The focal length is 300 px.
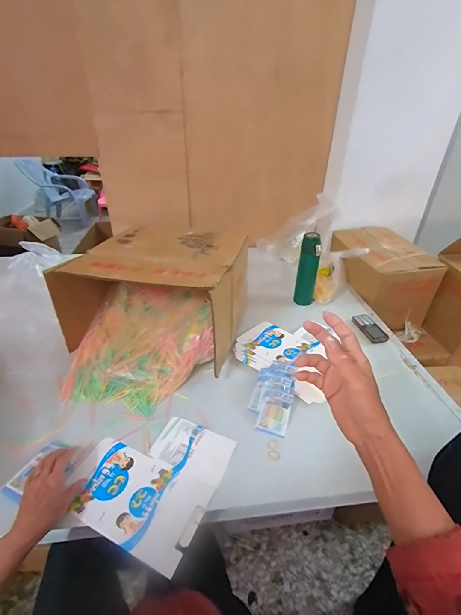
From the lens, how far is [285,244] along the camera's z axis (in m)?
1.292

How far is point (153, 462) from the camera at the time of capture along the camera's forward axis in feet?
1.943

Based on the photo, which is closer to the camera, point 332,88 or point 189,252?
point 189,252

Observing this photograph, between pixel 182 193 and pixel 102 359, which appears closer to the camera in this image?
pixel 102 359

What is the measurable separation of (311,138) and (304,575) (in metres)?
1.676

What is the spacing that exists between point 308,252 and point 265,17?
871 mm

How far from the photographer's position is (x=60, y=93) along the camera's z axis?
1.229m

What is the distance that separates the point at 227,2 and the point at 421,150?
2.936 ft

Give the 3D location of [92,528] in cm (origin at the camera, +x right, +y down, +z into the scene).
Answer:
(-22.9, 36.5, 50.3)

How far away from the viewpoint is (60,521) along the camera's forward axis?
1.650 feet

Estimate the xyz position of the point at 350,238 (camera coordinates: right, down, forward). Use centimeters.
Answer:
(48.6, -27.9, 123.7)

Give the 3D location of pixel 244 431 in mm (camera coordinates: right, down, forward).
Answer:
(30, 263, 647)

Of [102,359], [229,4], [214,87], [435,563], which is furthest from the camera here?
[214,87]

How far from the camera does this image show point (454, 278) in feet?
3.436

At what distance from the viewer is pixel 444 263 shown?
1081 mm

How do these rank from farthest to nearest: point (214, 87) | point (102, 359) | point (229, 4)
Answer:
point (214, 87), point (229, 4), point (102, 359)

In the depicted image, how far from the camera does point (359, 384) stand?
32.7 centimetres

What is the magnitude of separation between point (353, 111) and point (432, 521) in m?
1.341

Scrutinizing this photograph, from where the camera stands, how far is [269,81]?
4.016 ft

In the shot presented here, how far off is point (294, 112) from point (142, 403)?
4.345ft

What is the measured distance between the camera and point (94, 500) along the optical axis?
0.537 m

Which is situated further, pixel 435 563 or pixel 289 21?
pixel 289 21

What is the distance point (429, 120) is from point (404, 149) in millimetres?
115
